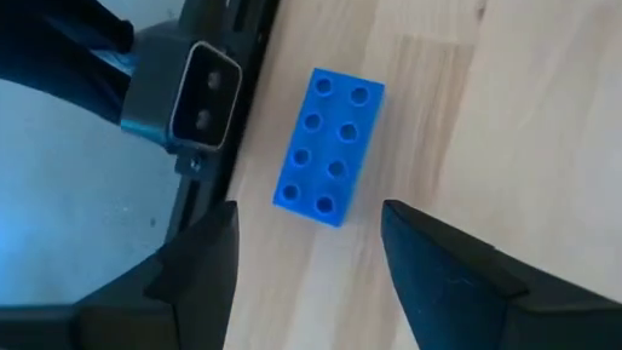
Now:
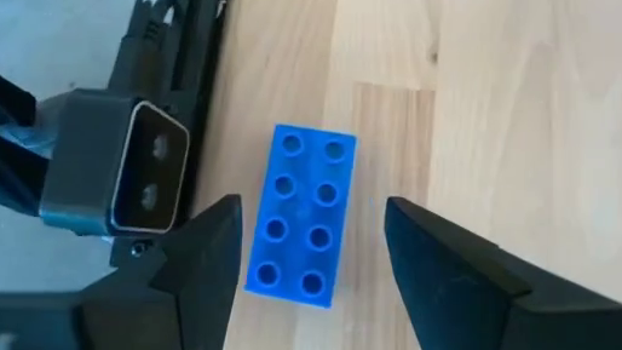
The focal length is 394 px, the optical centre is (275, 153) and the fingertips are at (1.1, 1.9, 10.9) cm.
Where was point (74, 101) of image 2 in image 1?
[149, 37]
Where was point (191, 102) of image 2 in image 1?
[249, 41]
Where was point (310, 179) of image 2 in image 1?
[335, 119]
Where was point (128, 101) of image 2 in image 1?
[188, 41]
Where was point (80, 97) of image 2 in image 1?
[154, 34]
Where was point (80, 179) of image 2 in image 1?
[148, 101]
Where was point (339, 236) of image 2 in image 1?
[355, 170]
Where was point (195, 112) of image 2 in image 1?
[253, 49]
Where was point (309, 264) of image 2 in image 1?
[325, 189]
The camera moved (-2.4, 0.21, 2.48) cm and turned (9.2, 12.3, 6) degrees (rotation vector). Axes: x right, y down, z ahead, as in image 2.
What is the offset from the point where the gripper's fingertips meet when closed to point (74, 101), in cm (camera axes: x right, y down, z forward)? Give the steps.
In image 1: (149, 37)
Lens distortion: small
Corrected for the turn = (149, 37) rotated by (-9.2, -12.3, -6) degrees = (44, 114)
Parallax in x = 44 − 74 = -30 px
Pixels from centre = 44 − 275 = -231 px
Depth = (focal length × move right − pixels from centre × move ahead) ÷ parallax = (394 × (-2.4) − (-231) × 2.48) ÷ (-30) = (-945.6 − (-572.88)) ÷ (-30) = -372.72 ÷ (-30) = 12.4 cm
Right of the camera = (x − centre x) × depth ÷ focal length = (74 − 275) × 12.4 ÷ 394 = -6.3 cm
Down from the camera = (y − centre y) × depth ÷ focal length = (101 − 153) × 12.4 ÷ 394 = -1.6 cm
Offset = (right, down, depth) − fingertips = (-6.3, -1.6, 12.4) − (1.1, 1.9, 10.9) = (-7.4, -3.5, 1.5) cm
Is that point where the fingertips would close? no
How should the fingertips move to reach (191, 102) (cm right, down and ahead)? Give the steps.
In image 1: (249, 41)
Lens distortion: small
Corrected for the turn = (249, 41) rotated by (-9.2, -12.3, -6) degrees = (155, 112)
Parallax in x = 155 − 191 = -36 px
Pixels from centre = 155 − 275 = -120 px
Depth = (focal length × move right − pixels from centre × move ahead) ÷ parallax = (394 × (-2.4) − (-120) × 2.48) ÷ (-36) = (-945.6 − (-297.6)) ÷ (-36) = -648 ÷ (-36) = 18.0 cm
Right of the camera = (x − centre x) × depth ÷ focal length = (191 − 275) × 18.0 ÷ 394 = -3.8 cm
Down from the camera = (y − centre y) × depth ÷ focal length = (102 − 153) × 18.0 ÷ 394 = -2.3 cm
Offset = (right, down, depth) − fingertips = (-3.8, -2.3, 18.0) − (1.1, 1.9, 10.9) = (-4.9, -4.2, 7.1) cm
Is that point where the fingertips would close? no
